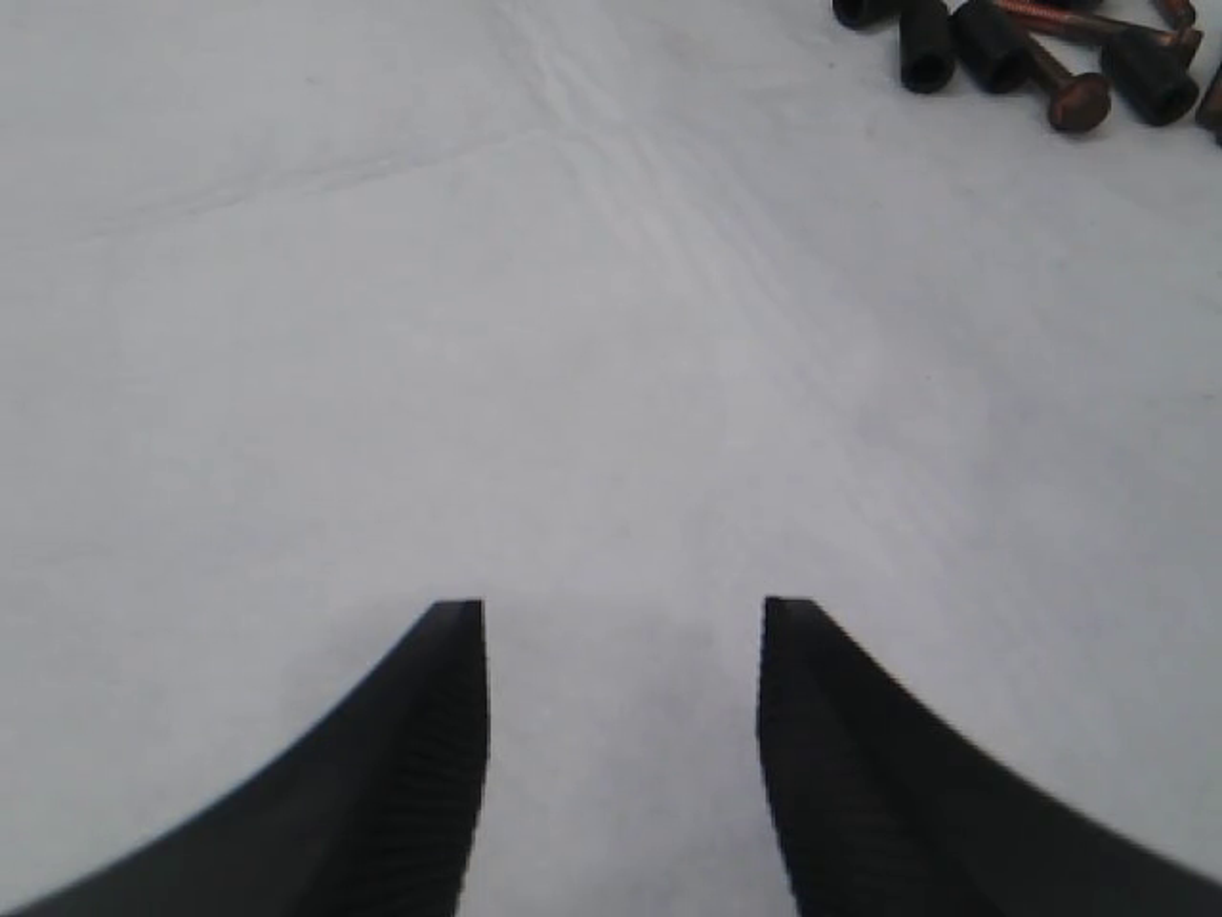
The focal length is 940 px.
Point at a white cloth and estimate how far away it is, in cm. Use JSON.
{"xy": [575, 344], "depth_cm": 26.0}
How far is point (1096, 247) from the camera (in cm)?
29.2
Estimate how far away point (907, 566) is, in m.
0.223
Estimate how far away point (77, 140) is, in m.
0.304
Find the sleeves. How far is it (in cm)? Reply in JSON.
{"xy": [930, 39], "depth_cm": 33.3}
